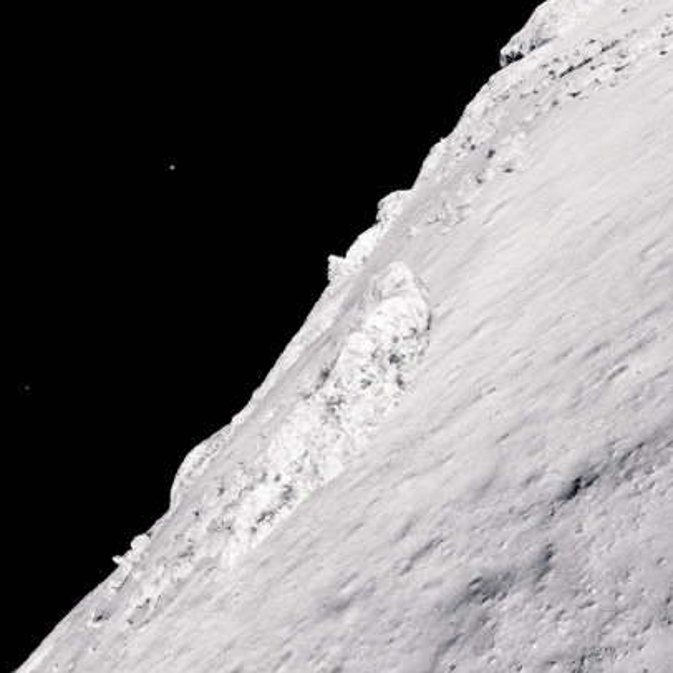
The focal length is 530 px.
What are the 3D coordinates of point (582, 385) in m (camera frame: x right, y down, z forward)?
(5.06, 1.03, 10.86)

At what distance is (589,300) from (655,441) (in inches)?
260

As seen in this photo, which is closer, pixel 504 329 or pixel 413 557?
pixel 413 557

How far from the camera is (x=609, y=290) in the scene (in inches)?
532

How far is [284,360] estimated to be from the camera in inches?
1376

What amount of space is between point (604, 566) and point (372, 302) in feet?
59.8

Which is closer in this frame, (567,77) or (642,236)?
(642,236)

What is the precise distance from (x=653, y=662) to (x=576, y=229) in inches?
619

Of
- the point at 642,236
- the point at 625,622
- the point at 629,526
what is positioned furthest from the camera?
the point at 642,236

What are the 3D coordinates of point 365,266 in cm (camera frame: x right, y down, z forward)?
(218, -515, 3977)

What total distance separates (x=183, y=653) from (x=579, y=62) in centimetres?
4230

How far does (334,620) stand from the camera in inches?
423

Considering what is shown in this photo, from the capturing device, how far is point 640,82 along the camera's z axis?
84.8 ft

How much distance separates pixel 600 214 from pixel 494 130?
23595 millimetres

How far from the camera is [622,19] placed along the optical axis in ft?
166

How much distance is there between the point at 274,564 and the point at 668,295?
12.3m

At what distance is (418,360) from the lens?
18931 mm

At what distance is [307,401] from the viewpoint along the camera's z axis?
18298 millimetres

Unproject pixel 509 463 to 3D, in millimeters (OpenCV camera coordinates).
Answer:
(3477, 2566, 10537)

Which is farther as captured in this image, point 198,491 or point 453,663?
point 198,491

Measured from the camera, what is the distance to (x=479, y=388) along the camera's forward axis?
14412 mm

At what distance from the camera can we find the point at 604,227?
1700 centimetres

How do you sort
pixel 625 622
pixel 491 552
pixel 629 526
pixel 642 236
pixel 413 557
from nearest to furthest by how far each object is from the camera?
pixel 625 622 → pixel 629 526 → pixel 491 552 → pixel 413 557 → pixel 642 236
